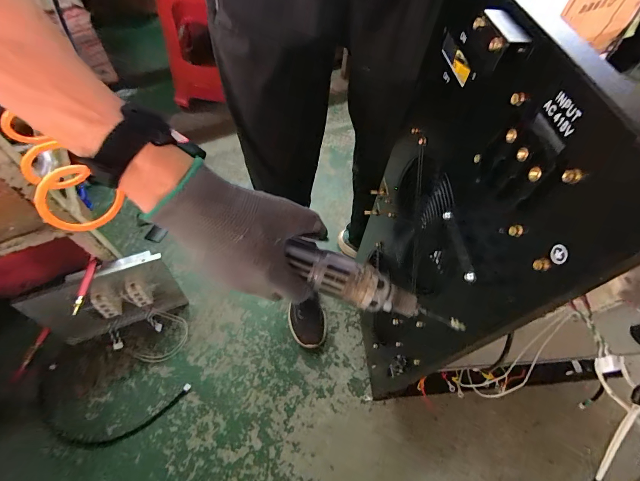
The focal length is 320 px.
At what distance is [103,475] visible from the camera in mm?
745

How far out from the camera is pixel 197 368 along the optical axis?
2.891ft

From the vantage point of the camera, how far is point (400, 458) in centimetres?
81.0

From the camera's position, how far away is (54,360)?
858 millimetres

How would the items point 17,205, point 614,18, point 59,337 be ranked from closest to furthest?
point 17,205
point 59,337
point 614,18

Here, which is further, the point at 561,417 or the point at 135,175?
the point at 561,417

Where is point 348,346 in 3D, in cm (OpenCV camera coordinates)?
(8.5, 31.4, 94.4)

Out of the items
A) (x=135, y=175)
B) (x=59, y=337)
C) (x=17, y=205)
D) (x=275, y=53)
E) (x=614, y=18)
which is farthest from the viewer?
(x=614, y=18)

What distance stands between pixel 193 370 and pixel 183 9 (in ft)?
4.475

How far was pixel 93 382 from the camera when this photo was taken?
0.848m

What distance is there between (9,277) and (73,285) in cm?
27.1

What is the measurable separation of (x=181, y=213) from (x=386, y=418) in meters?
0.846

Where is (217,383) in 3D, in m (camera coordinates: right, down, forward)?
(-0.280, 0.387, 0.864)

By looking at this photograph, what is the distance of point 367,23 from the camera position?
0.428m

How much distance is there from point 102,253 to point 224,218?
2.406 feet

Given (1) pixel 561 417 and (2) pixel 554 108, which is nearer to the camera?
(2) pixel 554 108

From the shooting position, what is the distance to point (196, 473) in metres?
0.752

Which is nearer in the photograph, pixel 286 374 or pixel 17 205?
pixel 17 205

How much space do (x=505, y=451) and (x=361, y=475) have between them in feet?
1.417

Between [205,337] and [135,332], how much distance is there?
20.7 cm

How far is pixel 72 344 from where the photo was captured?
88.5 cm

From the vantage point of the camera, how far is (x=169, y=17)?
48.47 inches

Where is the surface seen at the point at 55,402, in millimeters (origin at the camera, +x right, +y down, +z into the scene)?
(-670, 409, 805)
